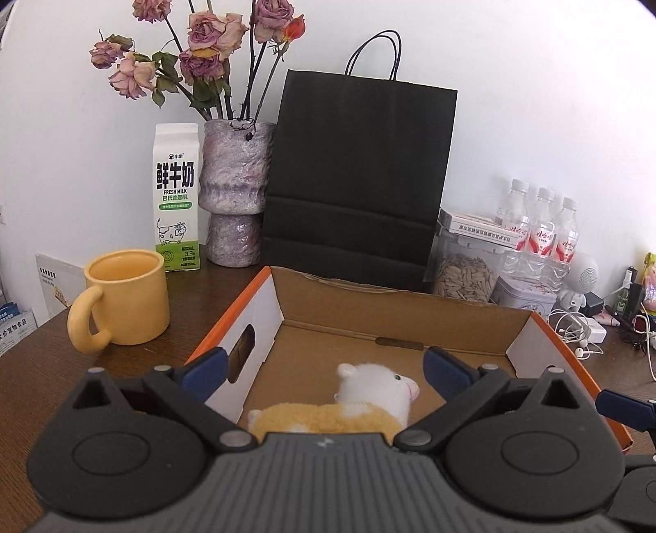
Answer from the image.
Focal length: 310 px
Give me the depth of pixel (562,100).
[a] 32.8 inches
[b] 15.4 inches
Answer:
[b] 15.4 inches
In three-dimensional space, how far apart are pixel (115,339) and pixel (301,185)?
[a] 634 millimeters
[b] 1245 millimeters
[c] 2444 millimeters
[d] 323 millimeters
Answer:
[d] 323 millimeters
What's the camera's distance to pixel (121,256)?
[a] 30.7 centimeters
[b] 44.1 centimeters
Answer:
[a] 30.7 centimeters
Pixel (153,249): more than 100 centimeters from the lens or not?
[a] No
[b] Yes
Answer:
[a] No
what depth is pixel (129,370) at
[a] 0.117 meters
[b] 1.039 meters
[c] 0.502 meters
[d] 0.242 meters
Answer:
[d] 0.242 meters
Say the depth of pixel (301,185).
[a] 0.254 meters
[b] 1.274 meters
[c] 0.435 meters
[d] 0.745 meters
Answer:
[c] 0.435 meters
